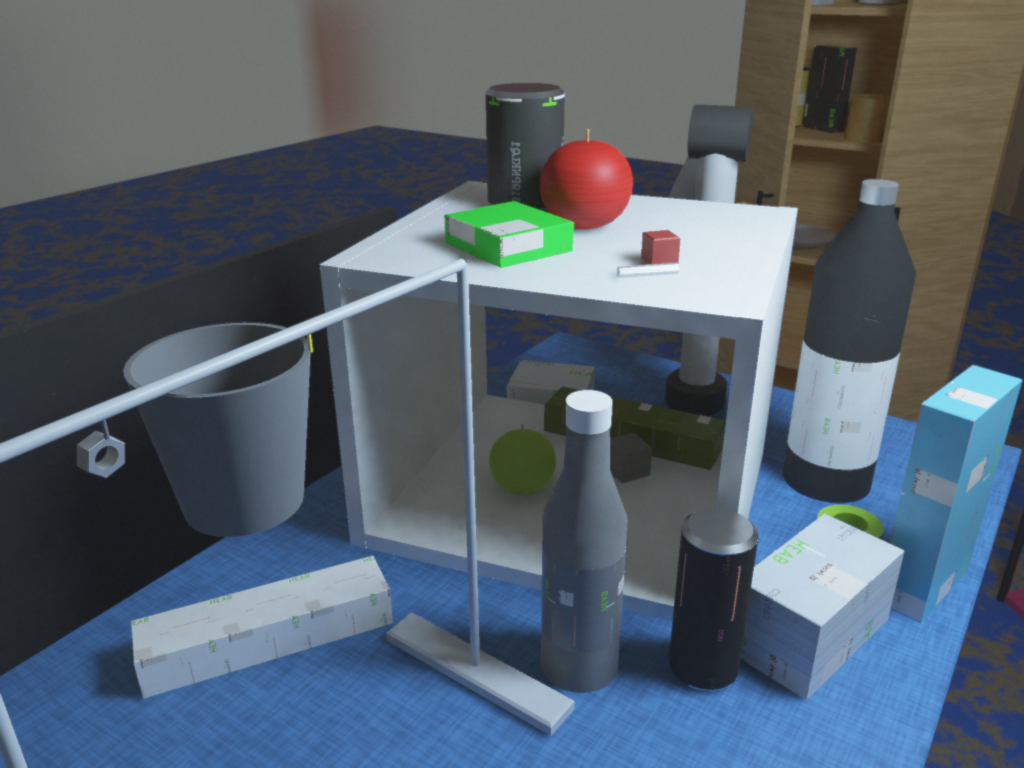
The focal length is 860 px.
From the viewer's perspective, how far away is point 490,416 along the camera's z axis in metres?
1.001

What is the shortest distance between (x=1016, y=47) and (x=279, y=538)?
65.03 inches

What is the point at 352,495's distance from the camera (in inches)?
30.85

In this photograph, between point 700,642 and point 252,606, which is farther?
point 252,606

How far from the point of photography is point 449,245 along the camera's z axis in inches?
28.90

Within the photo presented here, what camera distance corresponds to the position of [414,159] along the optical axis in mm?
5723

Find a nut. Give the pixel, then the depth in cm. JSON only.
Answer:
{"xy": [90, 451], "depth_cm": 35.3}

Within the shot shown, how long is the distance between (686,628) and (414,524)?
289mm

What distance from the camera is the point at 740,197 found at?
6.580 feet

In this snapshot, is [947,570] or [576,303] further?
[947,570]

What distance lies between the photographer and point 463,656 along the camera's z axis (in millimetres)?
665

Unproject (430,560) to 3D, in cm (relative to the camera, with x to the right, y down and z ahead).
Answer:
(-7.4, 16.0, 78.4)

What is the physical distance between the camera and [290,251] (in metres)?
1.213

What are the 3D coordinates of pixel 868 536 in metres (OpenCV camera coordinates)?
(0.288, 0.123, 0.698)

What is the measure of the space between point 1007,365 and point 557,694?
106.97 inches

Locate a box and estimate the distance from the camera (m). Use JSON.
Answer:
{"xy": [949, 485], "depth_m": 0.654}

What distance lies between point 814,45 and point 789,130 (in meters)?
0.379

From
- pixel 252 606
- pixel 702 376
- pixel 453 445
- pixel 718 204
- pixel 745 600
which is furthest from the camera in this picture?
pixel 702 376

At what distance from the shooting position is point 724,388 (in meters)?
1.028
